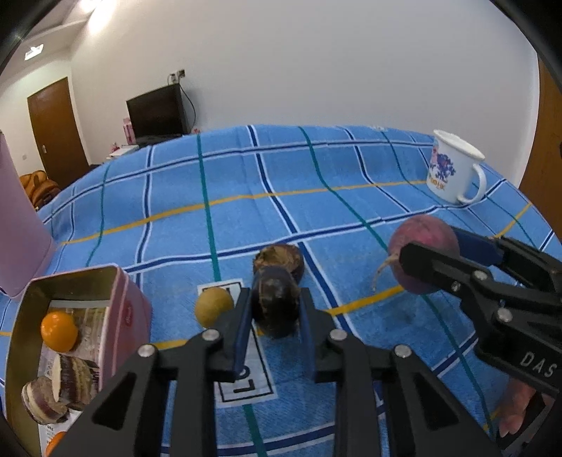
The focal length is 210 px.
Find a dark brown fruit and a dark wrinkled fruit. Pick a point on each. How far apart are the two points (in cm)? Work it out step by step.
Dark brown fruit: pixel (285, 256), depth: about 15.9 cm
Dark wrinkled fruit: pixel (276, 291), depth: about 10.6 cm
Difference in the image plane: about 1.6 cm
Depth difference = 15.9 - 10.6 = 5.3 cm
Total distance = sqrt(difference in the image plane^2 + depth difference^2) = sqrt(1.6^2 + 5.3^2) = 5.5 cm
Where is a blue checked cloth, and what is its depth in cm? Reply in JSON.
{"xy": [332, 192], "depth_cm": 26.1}
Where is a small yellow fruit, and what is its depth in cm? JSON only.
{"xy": [213, 300], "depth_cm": 13.2}
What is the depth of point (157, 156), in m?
0.259
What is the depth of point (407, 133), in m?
0.330
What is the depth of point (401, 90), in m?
0.785
